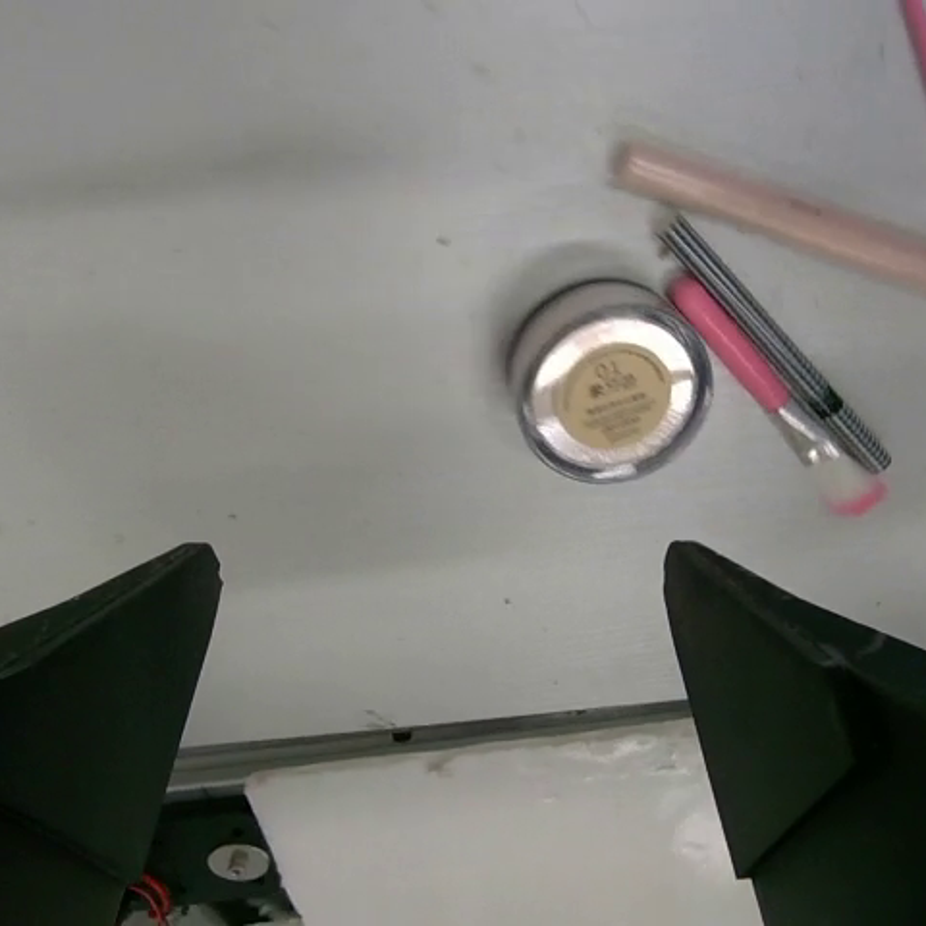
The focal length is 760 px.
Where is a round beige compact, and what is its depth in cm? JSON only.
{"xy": [606, 367], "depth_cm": 23.3}
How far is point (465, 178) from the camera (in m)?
0.23
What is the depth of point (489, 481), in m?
0.28
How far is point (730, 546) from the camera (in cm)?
30.3
